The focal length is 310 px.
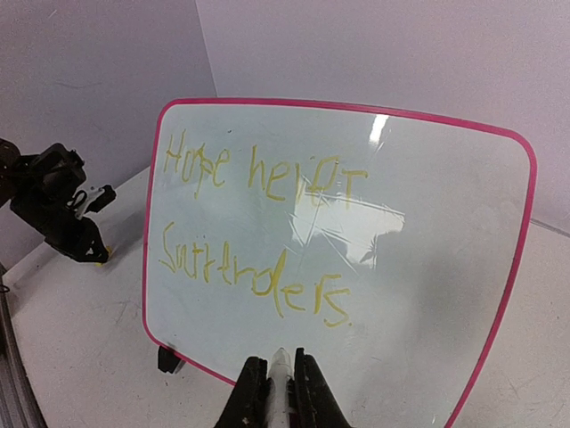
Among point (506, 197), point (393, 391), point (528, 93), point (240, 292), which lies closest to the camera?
point (506, 197)

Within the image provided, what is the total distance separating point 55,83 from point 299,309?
2.216 feet

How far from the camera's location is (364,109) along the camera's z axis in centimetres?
21.6

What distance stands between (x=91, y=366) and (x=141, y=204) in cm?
36.6

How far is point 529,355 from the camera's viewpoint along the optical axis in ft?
0.85

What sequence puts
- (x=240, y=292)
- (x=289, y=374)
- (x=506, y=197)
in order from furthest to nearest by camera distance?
(x=240, y=292), (x=506, y=197), (x=289, y=374)

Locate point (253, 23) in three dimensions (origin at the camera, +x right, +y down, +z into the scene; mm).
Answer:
(-58, -445, 621)

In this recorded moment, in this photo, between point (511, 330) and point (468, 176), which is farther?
point (511, 330)

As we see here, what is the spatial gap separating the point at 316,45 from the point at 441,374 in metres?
0.60

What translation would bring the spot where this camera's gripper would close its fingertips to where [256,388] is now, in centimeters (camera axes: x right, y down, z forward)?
(-0.8, -0.4, -2.0)

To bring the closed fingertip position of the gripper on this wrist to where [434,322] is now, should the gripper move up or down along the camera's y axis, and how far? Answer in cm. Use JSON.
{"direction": "down", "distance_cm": 3.0}

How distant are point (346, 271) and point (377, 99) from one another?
1.428 ft

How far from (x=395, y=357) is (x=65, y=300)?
1.685 feet

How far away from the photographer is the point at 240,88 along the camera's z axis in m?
0.79

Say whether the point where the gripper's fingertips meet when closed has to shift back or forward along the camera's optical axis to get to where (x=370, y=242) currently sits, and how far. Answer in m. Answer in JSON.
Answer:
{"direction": "forward", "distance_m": 0.128}

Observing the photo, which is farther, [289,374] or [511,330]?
[511,330]

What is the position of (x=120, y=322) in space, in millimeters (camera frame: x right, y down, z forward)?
(-231, 158, 392)

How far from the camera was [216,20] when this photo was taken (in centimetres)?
68.5

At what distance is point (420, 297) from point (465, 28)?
1.378ft

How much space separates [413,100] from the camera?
19.49 inches

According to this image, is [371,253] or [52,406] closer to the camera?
[371,253]

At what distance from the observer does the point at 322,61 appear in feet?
1.88

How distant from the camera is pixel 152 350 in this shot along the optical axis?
0.35 m

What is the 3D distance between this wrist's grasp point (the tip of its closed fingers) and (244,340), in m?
0.20

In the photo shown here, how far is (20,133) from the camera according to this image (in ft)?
1.59

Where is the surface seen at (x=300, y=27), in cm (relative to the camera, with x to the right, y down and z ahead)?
(4.6, -38.7, 55.3)

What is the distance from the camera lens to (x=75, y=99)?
558 millimetres
